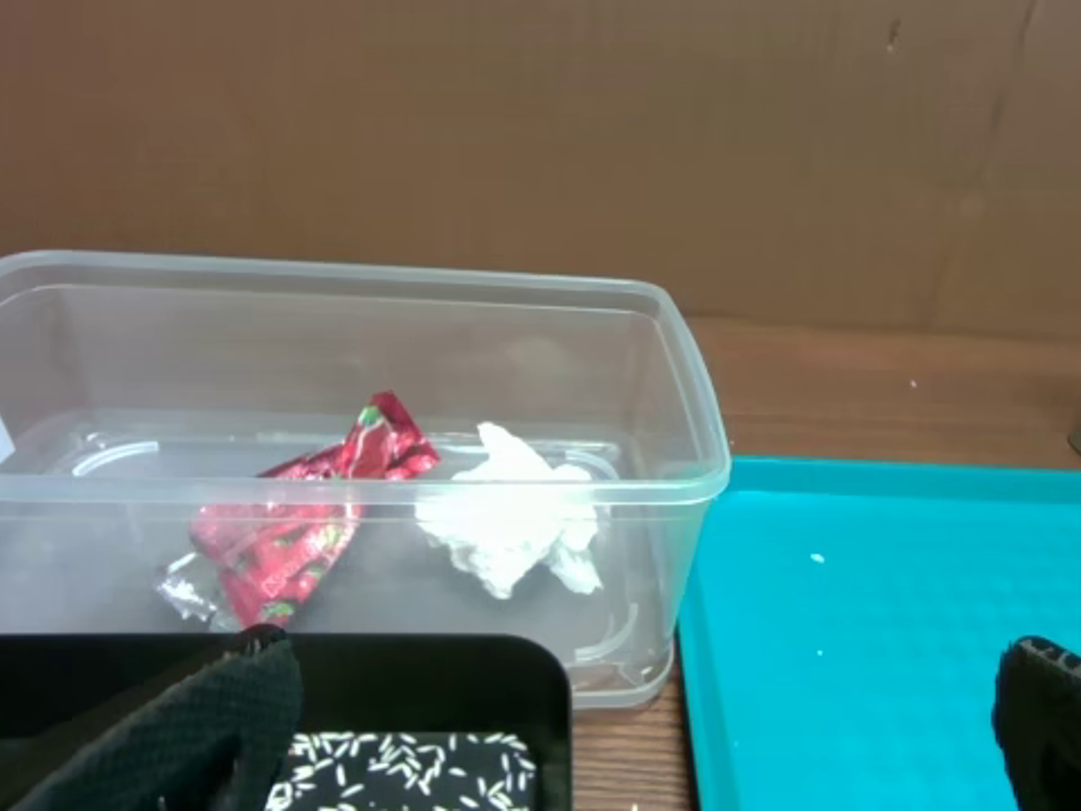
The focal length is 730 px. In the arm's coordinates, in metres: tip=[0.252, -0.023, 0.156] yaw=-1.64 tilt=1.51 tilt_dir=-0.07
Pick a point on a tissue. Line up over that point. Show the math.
Tissue: at (510, 528)
Going straight down, the gripper lands: below the picture
Offset right in the picture ≈ -0.035 m
Offset up in the picture ≈ 0.119 m
Picture right, in the arm's axes = (cos(yaw), sin(yaw)) = (cos(-1.64), sin(-1.64)) = (-0.069, -0.998)
Picture up, in the arm's axes = (-sin(yaw), cos(yaw)) = (0.998, -0.069)
Move = offset right × picture right + offset up × picture up = -0.035 × (-0.069, -0.998) + 0.119 × (0.998, -0.069) = (0.121, 0.027) m
Target = tip + move = (0.252, -0.023) + (0.121, 0.027) = (0.373, 0.004) m
Length of the move = √(0.121² + 0.027²) = 0.124 m
Already lined up (within 0.02 m)? 0.124 ≥ 0.02, so no
